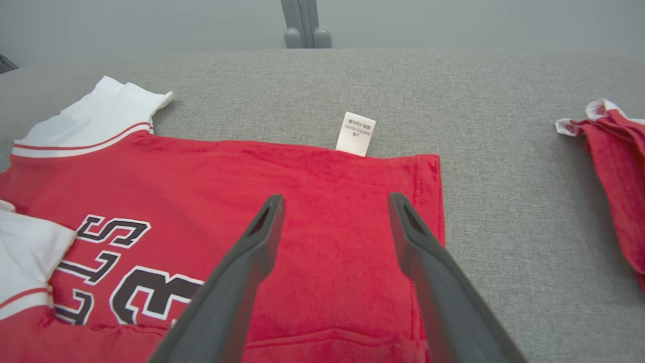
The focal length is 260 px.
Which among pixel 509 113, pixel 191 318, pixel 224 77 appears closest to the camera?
pixel 191 318

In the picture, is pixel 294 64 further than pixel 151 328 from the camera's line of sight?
Yes

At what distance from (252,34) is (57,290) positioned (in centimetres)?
60.8

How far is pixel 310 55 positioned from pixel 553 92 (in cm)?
26.7

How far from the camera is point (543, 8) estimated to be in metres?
0.464

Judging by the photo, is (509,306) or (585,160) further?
(585,160)

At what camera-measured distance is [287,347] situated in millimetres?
150

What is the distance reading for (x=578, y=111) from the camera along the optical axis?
0.235m

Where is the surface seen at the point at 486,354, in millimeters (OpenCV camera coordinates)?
(34, 36, 52)

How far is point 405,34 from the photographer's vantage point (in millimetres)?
553

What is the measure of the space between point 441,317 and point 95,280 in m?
0.237

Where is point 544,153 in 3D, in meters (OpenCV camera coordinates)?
(0.189, -0.024, 0.213)

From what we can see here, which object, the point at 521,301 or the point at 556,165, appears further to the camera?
the point at 556,165

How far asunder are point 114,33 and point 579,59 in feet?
3.164

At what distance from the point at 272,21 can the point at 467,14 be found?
1.352ft

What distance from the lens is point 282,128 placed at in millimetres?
246

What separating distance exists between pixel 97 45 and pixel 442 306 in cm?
100.9

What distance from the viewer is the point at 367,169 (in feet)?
0.689

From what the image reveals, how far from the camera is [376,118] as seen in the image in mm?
244

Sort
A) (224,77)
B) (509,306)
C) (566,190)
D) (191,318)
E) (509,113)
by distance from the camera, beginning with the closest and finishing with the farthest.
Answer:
(191,318) → (509,306) → (566,190) → (509,113) → (224,77)

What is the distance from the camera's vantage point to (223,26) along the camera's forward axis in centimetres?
60.5

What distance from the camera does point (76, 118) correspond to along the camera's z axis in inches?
11.16

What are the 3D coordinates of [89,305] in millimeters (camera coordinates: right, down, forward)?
(-167, 89, 180)
